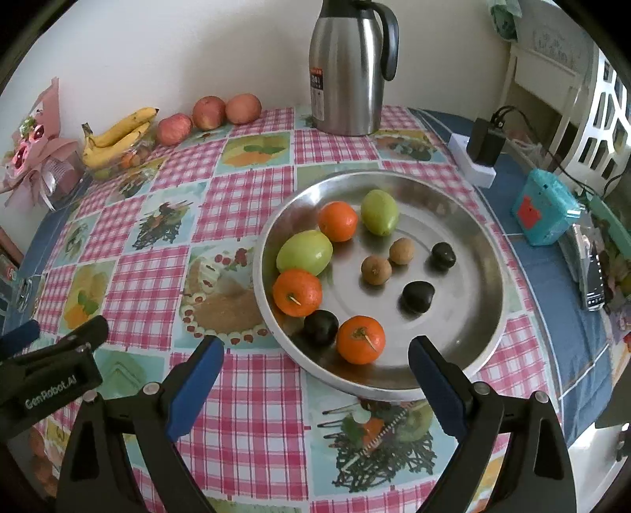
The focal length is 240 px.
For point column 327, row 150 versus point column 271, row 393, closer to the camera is point column 271, row 393.
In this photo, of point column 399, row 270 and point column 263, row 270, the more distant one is point column 399, row 270.
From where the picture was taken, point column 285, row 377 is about 17.8 cm away.
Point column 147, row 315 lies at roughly 20.8 cm from the camera.
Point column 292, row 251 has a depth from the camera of 19.9 cm.
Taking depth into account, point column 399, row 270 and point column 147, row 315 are 26.4 cm apart.
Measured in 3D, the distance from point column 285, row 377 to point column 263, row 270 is 8.8 cm.
